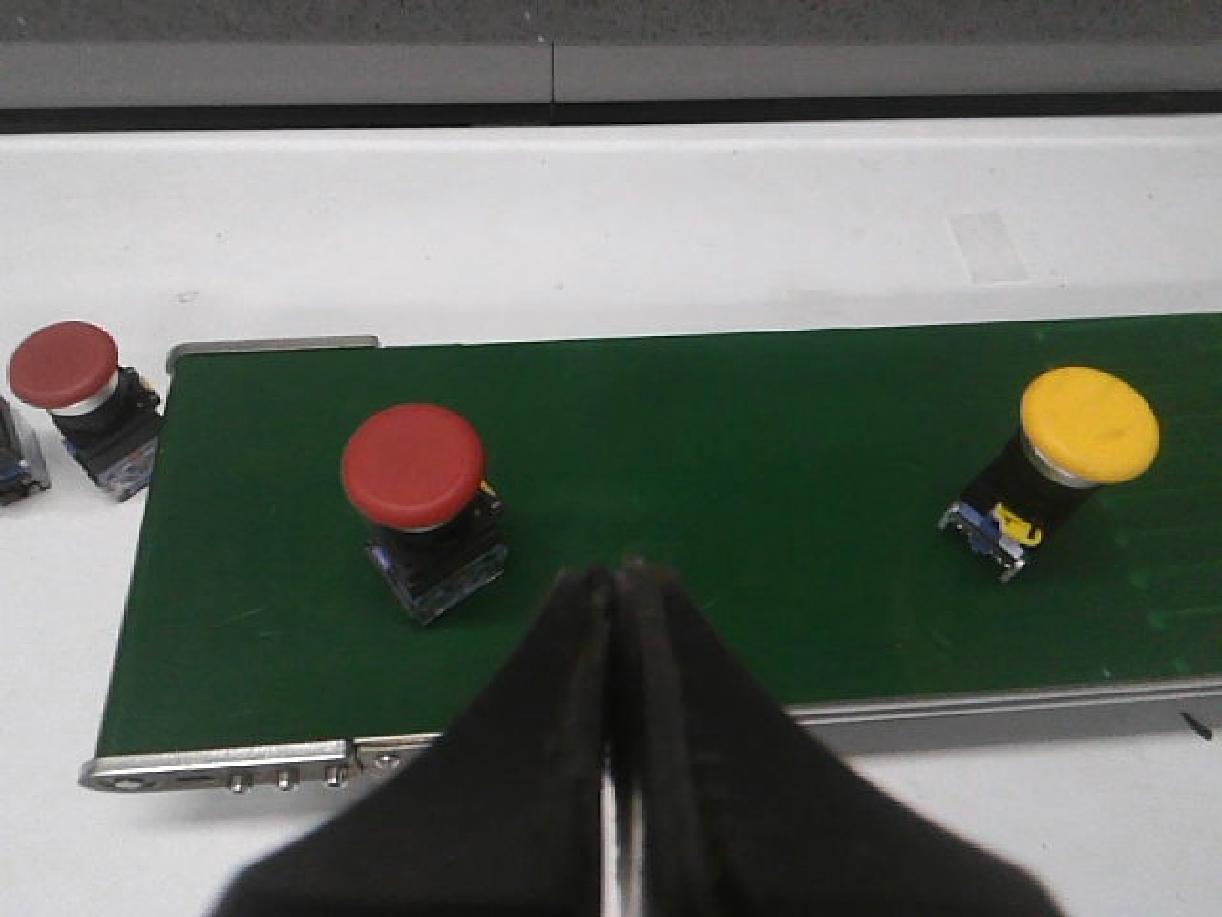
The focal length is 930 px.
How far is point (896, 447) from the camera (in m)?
0.35
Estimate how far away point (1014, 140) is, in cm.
53.7
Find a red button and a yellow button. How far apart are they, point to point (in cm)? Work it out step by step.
Red button: pixel (413, 459), depth ≈ 26.3 cm
Yellow button: pixel (1089, 421), depth ≈ 27.4 cm
Gap in the image plane ≈ 19.5 cm
Depth gap = 27.4 − 26.3 = 1.1 cm
Total distance = √(gap in the image plane² + depth gap²) = √(19.5² + 1.1²) = 19.5 cm
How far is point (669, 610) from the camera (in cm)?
10.1
